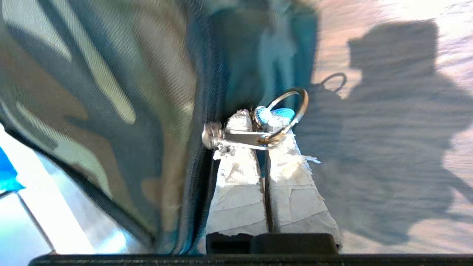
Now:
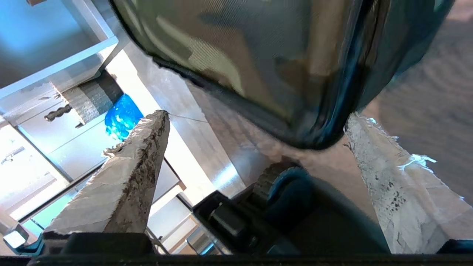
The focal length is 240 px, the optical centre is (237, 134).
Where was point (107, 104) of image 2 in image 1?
out of view
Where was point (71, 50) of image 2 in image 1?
out of view
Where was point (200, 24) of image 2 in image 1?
[64, 122]
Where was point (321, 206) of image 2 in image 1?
out of view
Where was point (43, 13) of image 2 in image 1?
out of view
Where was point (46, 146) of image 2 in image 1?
out of view
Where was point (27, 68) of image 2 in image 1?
out of view
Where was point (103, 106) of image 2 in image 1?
out of view
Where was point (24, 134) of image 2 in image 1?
out of view
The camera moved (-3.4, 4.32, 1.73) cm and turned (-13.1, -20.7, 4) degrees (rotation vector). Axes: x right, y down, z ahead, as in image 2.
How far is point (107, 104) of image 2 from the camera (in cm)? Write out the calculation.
In image 1: out of view, so can't triangulate
Estimated depth ≈ 204.0 cm
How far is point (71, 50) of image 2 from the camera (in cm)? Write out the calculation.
In image 1: out of view, so can't triangulate
Estimated depth ≈ 89.9 cm
